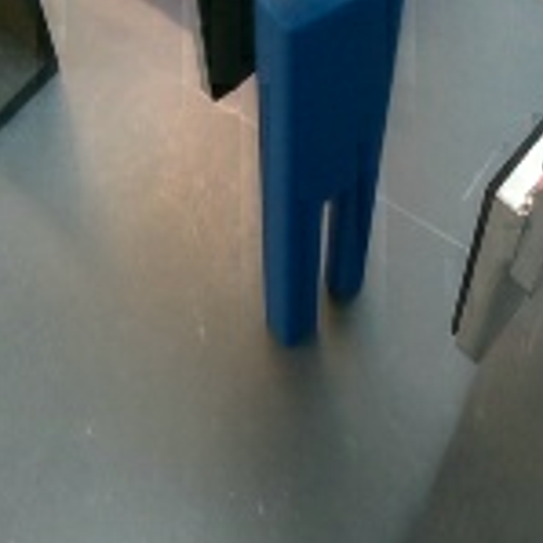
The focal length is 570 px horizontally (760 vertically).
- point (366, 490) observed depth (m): 0.177
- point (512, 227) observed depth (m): 0.108
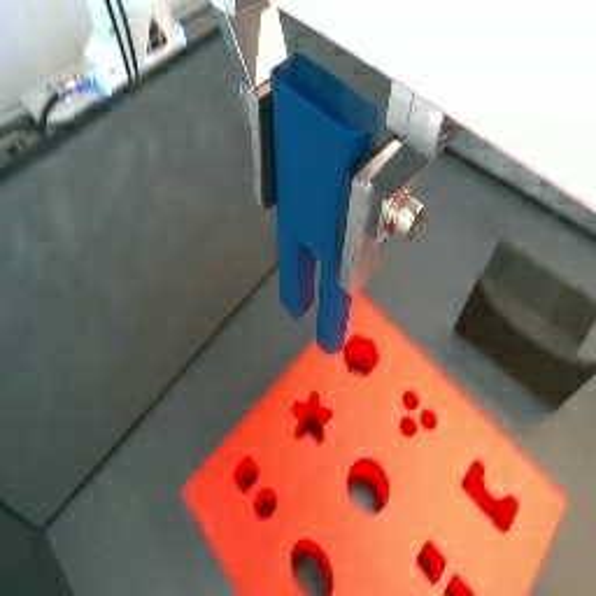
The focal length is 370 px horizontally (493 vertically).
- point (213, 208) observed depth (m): 0.427
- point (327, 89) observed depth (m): 0.119
